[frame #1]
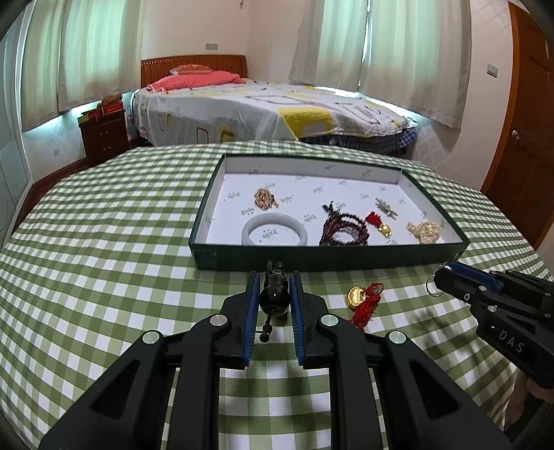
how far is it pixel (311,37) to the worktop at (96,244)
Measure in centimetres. approx. 228.7 cm
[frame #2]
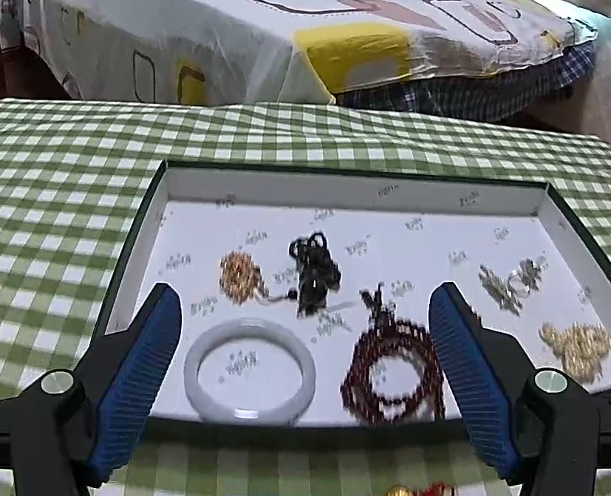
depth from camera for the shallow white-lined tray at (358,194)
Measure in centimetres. approx. 35.9 cm
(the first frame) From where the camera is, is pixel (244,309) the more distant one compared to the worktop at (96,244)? no
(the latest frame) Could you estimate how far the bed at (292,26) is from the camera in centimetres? approx. 55.4 cm
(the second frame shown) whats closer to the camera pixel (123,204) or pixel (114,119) pixel (123,204)
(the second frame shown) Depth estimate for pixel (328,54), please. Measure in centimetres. approx. 54.4 cm
